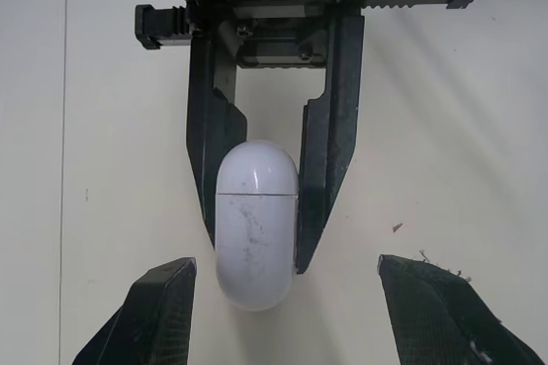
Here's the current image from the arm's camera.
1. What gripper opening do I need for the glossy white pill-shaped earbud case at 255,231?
I'd put it at 2.1 centimeters.
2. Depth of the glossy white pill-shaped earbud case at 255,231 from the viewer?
About 9.7 centimeters from the camera.
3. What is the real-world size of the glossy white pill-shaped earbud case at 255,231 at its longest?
4.5 centimeters, roughly.
